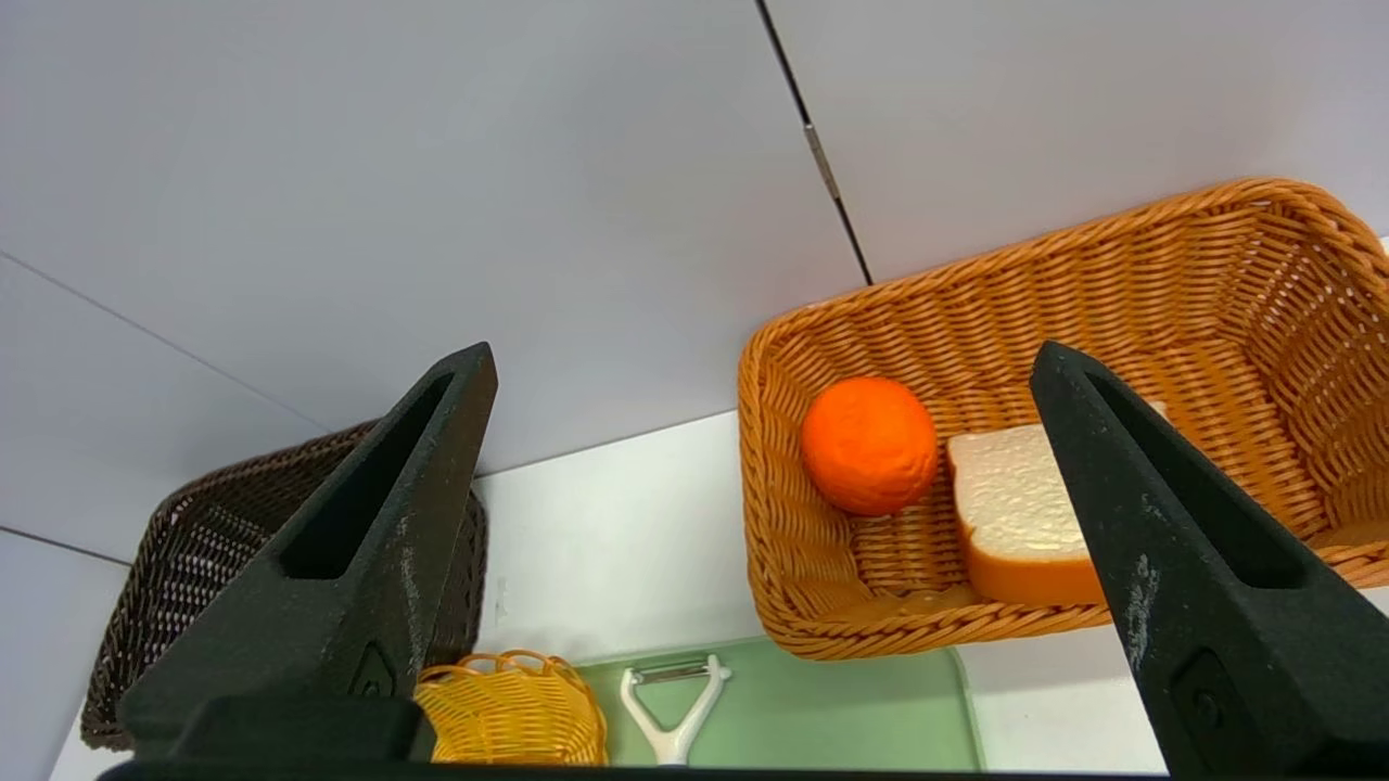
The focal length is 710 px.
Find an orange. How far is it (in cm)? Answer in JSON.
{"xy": [870, 451], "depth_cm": 36.4}
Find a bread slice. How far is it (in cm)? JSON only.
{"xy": [1029, 565], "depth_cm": 28.1}
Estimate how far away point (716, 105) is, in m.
0.307
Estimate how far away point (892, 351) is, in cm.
42.4
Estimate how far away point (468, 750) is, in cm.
44.4
